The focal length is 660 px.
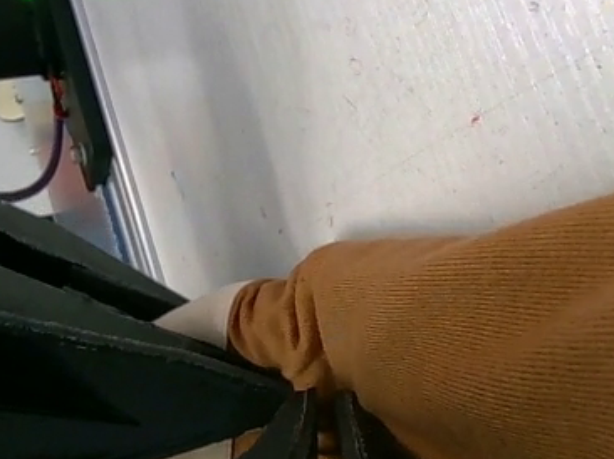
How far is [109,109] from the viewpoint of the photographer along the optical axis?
35.4 cm

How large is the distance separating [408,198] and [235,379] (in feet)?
0.197

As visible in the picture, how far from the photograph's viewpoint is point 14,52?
1.215 ft

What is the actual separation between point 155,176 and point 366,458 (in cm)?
22.2

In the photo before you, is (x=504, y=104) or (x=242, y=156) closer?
(x=504, y=104)

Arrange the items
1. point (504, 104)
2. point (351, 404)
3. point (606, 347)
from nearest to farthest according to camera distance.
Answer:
point (606, 347), point (504, 104), point (351, 404)

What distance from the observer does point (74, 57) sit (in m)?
0.367

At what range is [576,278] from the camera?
0.075 metres

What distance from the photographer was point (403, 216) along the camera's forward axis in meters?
0.116

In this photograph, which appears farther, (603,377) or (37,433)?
(37,433)

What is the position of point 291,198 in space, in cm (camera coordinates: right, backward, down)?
(-0.4, -16.1, -0.7)

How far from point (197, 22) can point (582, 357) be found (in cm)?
15.8

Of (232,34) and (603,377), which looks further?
(232,34)

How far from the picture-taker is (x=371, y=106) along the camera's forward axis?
11.8 centimetres

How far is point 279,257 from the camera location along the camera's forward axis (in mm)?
178

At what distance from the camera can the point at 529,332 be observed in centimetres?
8.0

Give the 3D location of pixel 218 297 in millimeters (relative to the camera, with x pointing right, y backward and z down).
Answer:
(-21, -157, 16)

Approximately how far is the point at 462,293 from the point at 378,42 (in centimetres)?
4.5

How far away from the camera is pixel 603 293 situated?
70 millimetres

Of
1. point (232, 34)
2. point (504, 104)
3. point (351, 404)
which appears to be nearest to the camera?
point (504, 104)

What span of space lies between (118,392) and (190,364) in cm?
1.6

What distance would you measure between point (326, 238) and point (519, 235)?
68 mm

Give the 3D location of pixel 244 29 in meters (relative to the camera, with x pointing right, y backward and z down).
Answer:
(-0.015, -0.163, -0.048)
